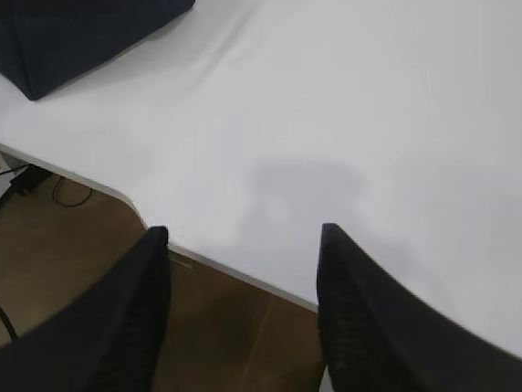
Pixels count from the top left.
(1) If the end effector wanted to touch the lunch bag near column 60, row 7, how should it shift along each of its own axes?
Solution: Left: 15.0 centimetres, up: 2.8 centimetres and forward: 31.4 centimetres
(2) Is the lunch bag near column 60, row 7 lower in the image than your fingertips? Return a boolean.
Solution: False
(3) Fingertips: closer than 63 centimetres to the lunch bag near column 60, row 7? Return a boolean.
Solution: True
